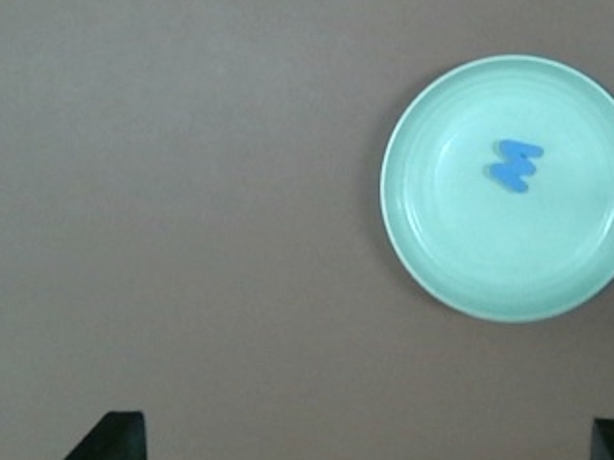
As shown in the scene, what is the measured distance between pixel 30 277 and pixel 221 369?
0.168 metres

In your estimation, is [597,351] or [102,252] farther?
[102,252]

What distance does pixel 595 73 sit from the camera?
0.550 metres

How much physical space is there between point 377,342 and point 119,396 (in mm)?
211

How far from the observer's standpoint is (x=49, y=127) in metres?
0.621

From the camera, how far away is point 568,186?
559mm

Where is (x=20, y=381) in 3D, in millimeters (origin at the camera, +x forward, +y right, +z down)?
(652, -225, 119)

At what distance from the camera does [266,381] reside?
0.623 metres

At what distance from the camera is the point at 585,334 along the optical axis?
578 mm

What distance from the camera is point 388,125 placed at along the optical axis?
58.0cm

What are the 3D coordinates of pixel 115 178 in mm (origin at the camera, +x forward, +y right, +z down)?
(618, -147, -42)

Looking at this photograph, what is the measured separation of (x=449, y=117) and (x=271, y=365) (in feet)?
0.790

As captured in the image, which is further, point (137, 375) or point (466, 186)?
point (137, 375)

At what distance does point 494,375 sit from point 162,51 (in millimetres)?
363

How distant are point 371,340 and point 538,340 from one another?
0.132m

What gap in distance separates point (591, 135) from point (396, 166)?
0.151m

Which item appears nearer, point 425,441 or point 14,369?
point 425,441

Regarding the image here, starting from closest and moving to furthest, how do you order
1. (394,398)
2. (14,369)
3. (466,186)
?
(466,186)
(394,398)
(14,369)

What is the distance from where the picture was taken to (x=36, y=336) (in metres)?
0.645

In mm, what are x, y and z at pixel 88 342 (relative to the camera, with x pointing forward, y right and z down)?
(639, -170, 87)

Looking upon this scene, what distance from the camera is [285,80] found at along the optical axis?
588 millimetres

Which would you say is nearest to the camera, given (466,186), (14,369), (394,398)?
(466,186)

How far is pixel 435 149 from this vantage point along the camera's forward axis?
0.570 metres
